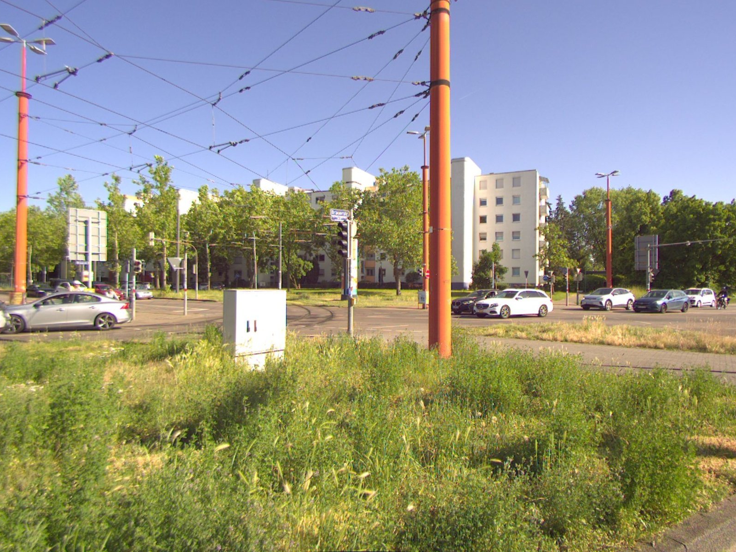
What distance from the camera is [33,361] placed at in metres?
7.13

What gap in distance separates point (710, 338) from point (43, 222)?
75.4m

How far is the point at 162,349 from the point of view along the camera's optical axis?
8880mm

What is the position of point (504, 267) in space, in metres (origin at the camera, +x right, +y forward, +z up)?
(21.94, 73.20, 1.24)

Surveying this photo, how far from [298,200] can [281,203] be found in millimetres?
9065

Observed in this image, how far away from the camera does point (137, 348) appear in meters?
8.94

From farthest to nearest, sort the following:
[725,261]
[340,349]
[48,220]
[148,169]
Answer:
[725,261], [48,220], [148,169], [340,349]

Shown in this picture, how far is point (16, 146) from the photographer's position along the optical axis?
2071cm

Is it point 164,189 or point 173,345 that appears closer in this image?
point 173,345

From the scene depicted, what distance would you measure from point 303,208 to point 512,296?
48430mm

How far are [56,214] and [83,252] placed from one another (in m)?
31.3

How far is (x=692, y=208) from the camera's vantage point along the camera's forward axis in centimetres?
5993

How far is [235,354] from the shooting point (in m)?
7.56

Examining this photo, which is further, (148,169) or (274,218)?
(274,218)

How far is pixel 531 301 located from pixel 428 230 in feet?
54.3

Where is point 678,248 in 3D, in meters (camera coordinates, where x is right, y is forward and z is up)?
(40.44, 59.33, 3.40)

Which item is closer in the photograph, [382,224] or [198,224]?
[382,224]

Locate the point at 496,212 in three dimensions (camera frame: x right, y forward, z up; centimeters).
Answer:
(2072, 7324, 985)

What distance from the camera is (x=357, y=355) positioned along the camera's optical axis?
8367 mm

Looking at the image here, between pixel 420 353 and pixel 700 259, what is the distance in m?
70.6

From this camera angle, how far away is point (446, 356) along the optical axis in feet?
24.5

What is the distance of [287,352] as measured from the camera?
867 centimetres

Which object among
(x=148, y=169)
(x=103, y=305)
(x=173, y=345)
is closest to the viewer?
(x=173, y=345)
